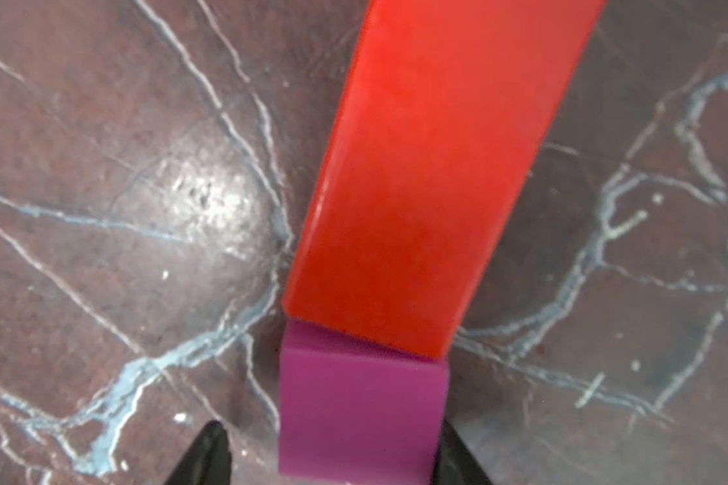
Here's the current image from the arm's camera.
<question>Please estimate how far the magenta cube at (362, 392) lies from the red block at (483, 10). Tell me briefly.</question>
<answer>Just about 6.0 centimetres.</answer>
<question>Determine the physical width of the magenta cube at (362, 392). Tell me briefly.</question>
<answer>2.9 centimetres wide.</answer>
